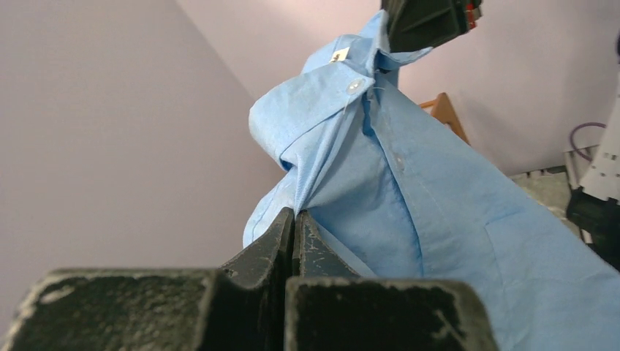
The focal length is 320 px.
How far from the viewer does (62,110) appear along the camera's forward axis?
2.107 feet

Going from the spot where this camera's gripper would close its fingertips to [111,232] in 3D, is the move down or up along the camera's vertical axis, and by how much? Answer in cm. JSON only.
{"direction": "down", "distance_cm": 9.7}

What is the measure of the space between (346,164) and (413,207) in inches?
2.12

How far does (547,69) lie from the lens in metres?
0.654

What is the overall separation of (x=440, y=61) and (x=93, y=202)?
2.682 feet

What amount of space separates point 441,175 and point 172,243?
68.3cm

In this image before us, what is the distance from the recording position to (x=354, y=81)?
0.190m

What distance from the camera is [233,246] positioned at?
2.785 feet

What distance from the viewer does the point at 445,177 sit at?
0.717 feet

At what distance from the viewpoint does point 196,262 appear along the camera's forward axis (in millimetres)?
769

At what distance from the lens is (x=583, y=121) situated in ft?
2.288

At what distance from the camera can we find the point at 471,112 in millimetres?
779

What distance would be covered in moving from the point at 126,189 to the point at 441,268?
69.9cm

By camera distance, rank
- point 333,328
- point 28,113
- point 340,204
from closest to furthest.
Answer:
point 333,328 → point 340,204 → point 28,113

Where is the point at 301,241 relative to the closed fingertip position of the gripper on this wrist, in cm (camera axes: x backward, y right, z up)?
(4.9, 0.4, -0.3)

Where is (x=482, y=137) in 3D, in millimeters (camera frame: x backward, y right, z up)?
(-815, 450, 103)

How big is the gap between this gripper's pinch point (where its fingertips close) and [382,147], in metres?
0.085

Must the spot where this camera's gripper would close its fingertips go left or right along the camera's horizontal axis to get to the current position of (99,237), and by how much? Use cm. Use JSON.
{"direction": "left", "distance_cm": 42.3}

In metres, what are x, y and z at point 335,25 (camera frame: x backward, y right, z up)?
(-0.754, 0.063, 0.366)

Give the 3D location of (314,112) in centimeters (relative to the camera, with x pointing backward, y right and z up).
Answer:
(-18.7, 0.3, 3.8)

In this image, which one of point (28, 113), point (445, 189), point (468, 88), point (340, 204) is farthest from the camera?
point (468, 88)

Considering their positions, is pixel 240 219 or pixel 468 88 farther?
pixel 240 219

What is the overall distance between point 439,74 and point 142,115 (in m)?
0.716

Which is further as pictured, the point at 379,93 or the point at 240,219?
the point at 240,219

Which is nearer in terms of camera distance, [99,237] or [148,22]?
[99,237]

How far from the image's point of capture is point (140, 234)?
69.5cm

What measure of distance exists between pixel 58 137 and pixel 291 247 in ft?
2.399
